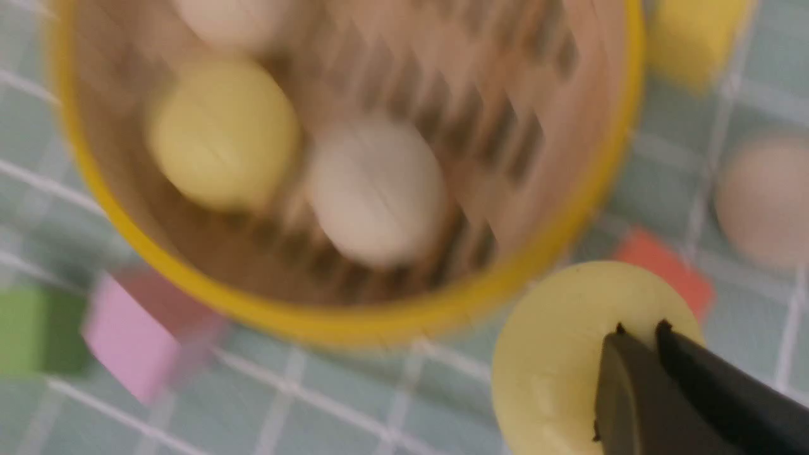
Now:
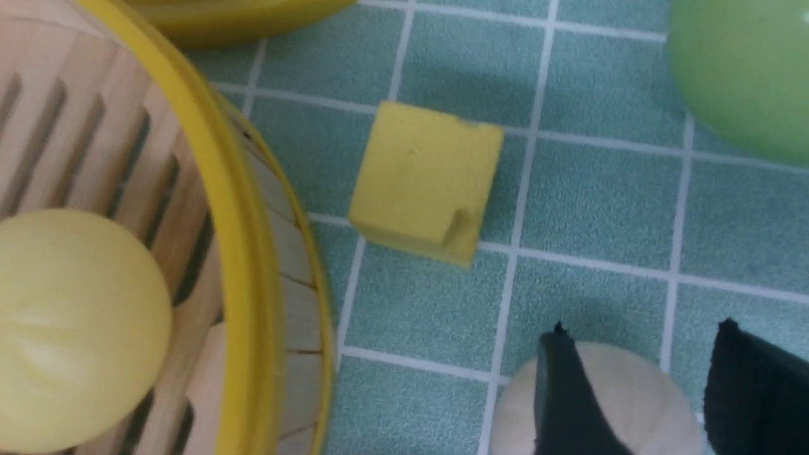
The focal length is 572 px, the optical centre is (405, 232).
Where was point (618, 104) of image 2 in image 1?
out of view
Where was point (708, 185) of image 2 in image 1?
out of view
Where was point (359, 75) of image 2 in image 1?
out of view
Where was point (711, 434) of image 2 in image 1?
on the gripper
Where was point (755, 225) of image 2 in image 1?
out of view
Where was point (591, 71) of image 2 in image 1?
out of view
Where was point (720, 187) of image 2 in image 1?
out of view
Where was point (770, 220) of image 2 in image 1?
out of view
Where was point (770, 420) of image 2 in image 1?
on the gripper
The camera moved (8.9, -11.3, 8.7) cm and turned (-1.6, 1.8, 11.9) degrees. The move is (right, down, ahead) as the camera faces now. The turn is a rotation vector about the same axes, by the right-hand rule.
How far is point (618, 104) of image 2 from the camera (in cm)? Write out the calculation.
In image 1: out of view, so can't triangulate
Depth ~ 19.1 cm
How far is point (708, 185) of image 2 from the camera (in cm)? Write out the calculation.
In image 1: out of view, so can't triangulate
Depth ~ 18.1 cm
